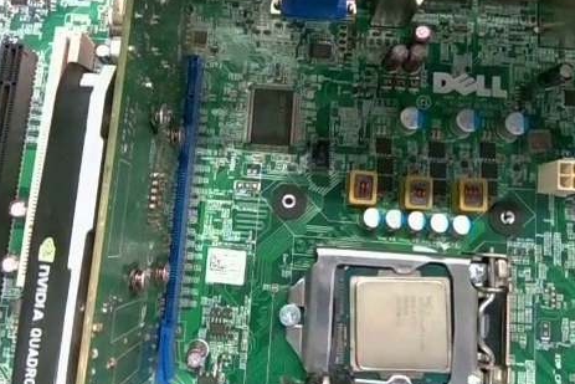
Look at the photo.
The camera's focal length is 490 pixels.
[request] How much is the width of the cpu? In m, please. Tell me briefly.
[reply] 0.032 m or so.
[request] Depth check: which is nearer the camera, the cpu or the graphics card? Tell me briefly.
[reply] The graphics card.
[request] How far is the cpu at (400,322) located from the graphics card at (73,262)? In m, please. Tell me briefly.
[reply] It's about 0.107 m.
